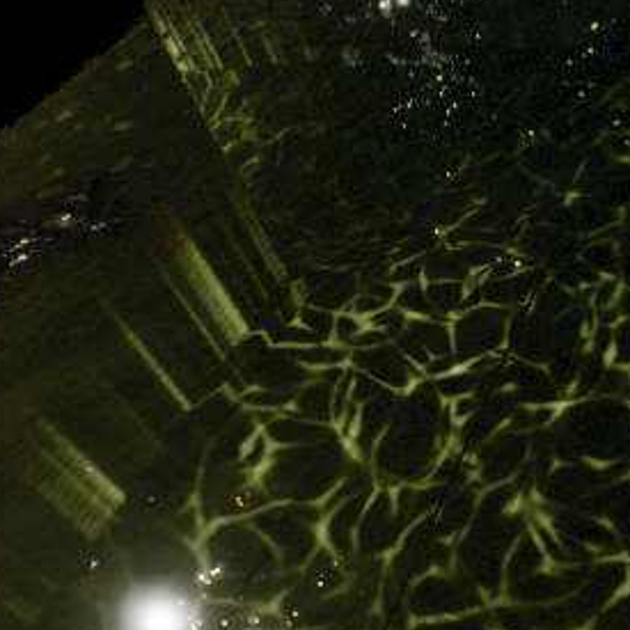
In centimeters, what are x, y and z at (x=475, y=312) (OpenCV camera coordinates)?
(179, -3, 783)

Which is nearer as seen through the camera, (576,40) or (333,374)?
(333,374)

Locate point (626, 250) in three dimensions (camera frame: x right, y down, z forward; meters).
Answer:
(3.54, -0.73, 7.87)

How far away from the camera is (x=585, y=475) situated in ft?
20.7

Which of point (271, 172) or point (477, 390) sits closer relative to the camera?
point (477, 390)

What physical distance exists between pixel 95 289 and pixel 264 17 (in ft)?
24.2

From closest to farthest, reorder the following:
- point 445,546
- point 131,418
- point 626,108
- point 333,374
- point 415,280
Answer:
1. point 445,546
2. point 131,418
3. point 333,374
4. point 415,280
5. point 626,108

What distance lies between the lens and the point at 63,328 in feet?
19.9

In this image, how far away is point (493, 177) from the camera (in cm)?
944

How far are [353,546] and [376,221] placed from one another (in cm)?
467

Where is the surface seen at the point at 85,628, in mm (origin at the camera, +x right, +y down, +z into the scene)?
(-1796, 2529, 6227)

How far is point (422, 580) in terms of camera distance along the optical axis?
240 inches

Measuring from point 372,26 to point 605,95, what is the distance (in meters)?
3.75

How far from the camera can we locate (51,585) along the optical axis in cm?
626

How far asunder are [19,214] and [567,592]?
503cm

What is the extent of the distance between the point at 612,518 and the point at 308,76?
8.76m

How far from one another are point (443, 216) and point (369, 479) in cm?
391

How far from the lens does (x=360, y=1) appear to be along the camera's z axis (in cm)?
1078

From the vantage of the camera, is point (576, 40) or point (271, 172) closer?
point (576, 40)

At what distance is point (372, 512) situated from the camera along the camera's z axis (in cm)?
658

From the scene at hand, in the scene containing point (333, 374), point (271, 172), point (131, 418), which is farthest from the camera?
point (271, 172)

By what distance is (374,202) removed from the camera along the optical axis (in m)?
10.1

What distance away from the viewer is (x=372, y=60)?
11357 mm
